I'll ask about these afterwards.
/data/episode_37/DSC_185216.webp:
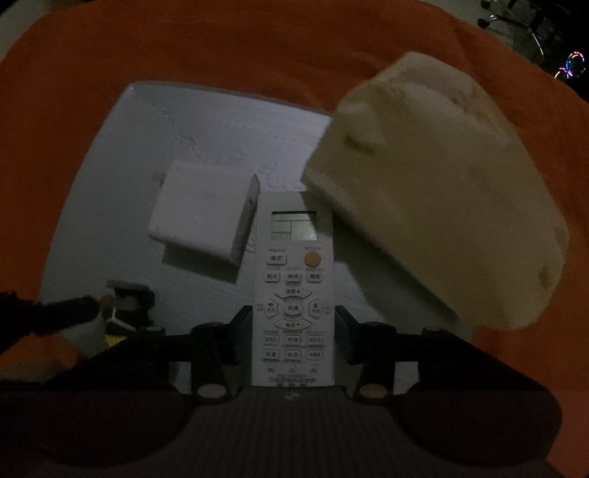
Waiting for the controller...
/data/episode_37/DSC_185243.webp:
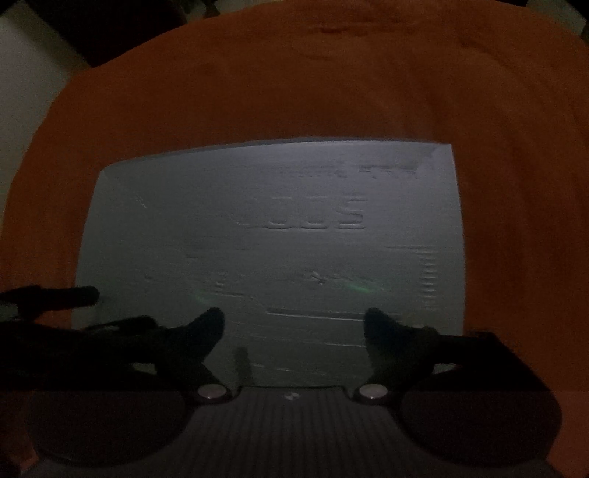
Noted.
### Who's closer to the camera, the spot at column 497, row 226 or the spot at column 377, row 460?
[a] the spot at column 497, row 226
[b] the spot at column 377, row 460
b

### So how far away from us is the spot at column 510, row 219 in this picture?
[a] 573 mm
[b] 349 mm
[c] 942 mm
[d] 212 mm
d

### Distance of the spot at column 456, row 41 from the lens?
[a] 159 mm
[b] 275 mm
b

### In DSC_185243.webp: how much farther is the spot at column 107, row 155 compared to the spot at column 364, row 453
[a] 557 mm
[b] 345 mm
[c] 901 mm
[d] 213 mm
b

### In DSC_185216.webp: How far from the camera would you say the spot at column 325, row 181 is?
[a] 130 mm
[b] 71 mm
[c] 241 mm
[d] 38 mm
a

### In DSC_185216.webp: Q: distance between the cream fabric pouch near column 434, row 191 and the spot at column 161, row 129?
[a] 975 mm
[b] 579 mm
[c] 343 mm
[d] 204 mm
d

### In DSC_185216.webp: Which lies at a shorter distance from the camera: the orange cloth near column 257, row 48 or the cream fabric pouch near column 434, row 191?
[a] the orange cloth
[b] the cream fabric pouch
b

